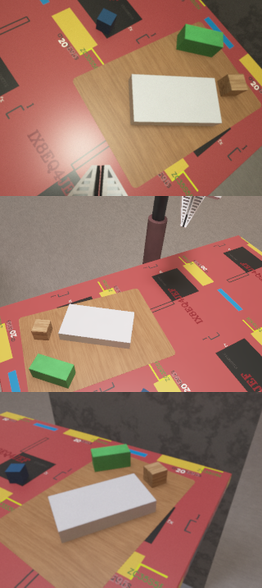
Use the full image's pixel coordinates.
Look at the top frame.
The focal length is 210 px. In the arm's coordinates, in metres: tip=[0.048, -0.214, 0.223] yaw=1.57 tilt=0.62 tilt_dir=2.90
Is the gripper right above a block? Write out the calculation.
Block: at (105, 21)
Where the gripper would land if lowered vertically: (86, 170)
Offset right in the image ≈ 0.037 m
Offset up in the image ≈ 0.329 m
Image right, in the arm's axes = (cos(yaw), sin(yaw)) = (cos(1.57), sin(1.57)) = (0.001, 1.000)
Image up, in the arm's axes = (-sin(yaw), cos(yaw)) = (-1.000, 0.001)
Move = offset right · image right + offset up · image up = 0.037 · (0.001, 1.000) + 0.329 · (-1.000, 0.001) = (-0.329, 0.037) m
New position = tip + move = (0.048, -0.214) + (-0.329, 0.037) = (-0.281, -0.177) m
Length of the move = √((-0.329)² + 0.037²) = 0.331 m
Lined up (within 0.02 m)? 0.331 ≥ 0.02, so no
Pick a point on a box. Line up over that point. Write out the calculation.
Box: at (173, 100)
Where the gripper would land if lowered vertically: (86, 170)
Offset right in the image ≈ 0.183 m
Offset up in the image ≈ 0.144 m
Image right, in the arm's axes = (cos(yaw), sin(yaw)) = (cos(1.57), sin(1.57)) = (0.001, 1.000)
Image up, in the arm's axes = (-sin(yaw), cos(yaw)) = (-1.000, 0.001)
Move = offset right · image right + offset up · image up = 0.183 · (0.001, 1.000) + 0.144 · (-1.000, 0.001) = (-0.144, 0.183) m
New position = tip + move = (0.048, -0.214) + (-0.144, 0.183) = (-0.096, -0.031) m
Length of the move = √((-0.144)² + 0.183²) = 0.233 m
Lined up to begin with (within 0.02 m)? 0.233 ≥ 0.02, so no
